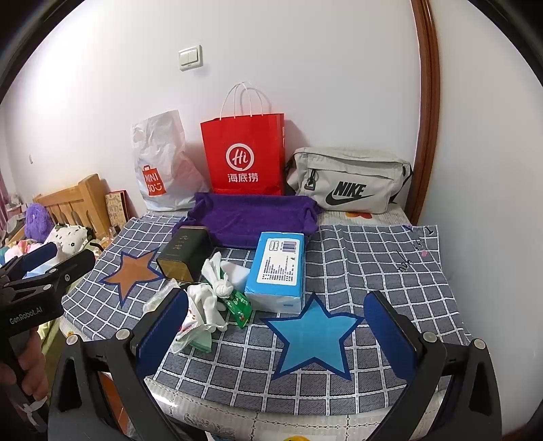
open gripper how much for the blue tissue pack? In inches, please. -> approximately 3.6 inches
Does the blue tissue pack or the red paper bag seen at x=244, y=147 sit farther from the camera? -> the red paper bag
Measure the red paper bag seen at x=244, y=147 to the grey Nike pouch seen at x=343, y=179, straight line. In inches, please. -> approximately 11.7 inches
